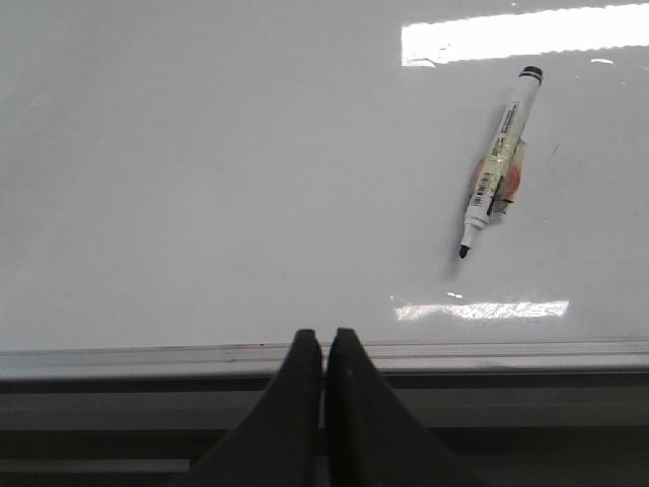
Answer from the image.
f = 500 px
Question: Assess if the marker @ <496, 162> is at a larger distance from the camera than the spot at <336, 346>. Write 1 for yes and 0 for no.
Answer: 1

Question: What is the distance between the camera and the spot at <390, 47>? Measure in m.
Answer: 0.377 metres.

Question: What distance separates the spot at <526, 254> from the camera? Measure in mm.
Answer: Roughly 332 millimetres.

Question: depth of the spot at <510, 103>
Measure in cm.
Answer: The spot at <510, 103> sits about 33.8 centimetres away.

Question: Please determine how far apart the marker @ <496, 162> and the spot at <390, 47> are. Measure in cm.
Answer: Straight line: 12.3 centimetres.

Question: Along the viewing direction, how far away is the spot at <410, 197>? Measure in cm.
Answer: Roughly 34.6 centimetres.

